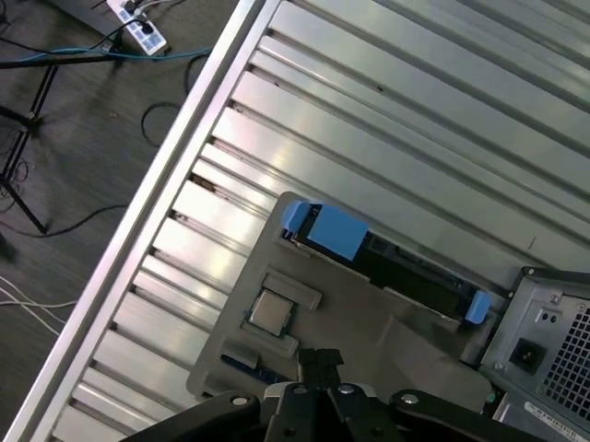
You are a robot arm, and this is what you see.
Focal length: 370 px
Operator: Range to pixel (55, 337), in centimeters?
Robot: Around 118.5 cm
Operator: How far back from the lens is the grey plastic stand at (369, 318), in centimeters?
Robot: Around 33.6 cm
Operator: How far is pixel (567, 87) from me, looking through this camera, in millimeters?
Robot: Around 355 mm
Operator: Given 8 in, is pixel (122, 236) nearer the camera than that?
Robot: No
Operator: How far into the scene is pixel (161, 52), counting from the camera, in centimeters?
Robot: Around 120.6 cm
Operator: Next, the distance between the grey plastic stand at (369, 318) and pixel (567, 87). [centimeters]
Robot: Around 29.8 cm
